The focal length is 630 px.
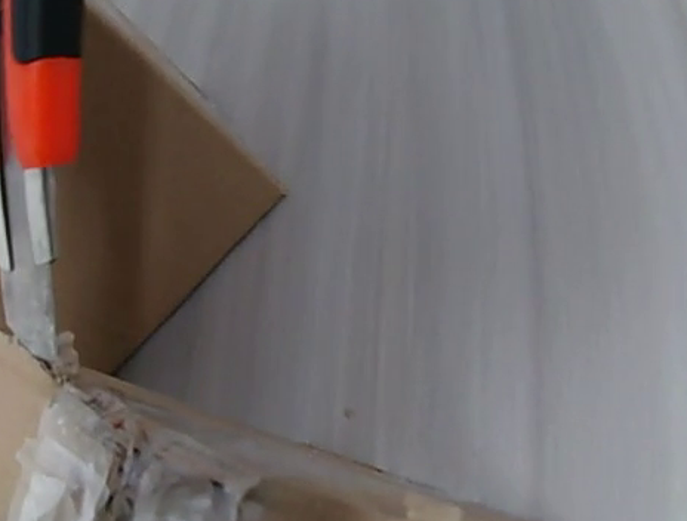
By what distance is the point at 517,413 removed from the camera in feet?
0.75

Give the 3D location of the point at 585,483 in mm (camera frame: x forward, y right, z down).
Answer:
(206, 90, 80)

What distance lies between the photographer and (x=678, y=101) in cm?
24.7

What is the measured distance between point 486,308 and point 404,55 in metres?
0.15

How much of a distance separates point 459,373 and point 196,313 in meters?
0.14

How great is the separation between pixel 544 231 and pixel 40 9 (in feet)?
0.70

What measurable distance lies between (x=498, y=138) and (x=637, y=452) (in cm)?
15.2

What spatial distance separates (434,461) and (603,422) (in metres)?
0.07

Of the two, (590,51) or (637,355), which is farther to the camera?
(590,51)

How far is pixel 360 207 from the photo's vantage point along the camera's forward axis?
29.7cm

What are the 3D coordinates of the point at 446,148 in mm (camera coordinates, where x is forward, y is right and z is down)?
(290, 49, -53)

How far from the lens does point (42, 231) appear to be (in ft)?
0.34

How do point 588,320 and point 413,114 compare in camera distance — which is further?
point 413,114

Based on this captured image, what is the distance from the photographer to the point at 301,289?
0.961 ft

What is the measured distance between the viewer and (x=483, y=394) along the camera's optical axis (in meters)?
0.24

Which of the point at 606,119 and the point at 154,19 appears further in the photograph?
the point at 154,19

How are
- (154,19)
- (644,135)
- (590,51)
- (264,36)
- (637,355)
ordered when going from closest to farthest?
(637,355) → (644,135) → (590,51) → (264,36) → (154,19)

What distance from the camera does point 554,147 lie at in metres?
0.27

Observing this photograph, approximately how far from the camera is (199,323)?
12.26 inches

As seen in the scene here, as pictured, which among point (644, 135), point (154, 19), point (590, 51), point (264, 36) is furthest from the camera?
point (154, 19)

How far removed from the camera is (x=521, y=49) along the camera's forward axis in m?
0.29

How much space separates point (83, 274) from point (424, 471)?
173mm

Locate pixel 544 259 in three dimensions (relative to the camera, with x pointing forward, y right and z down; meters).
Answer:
(0.248, 0.083, -0.001)
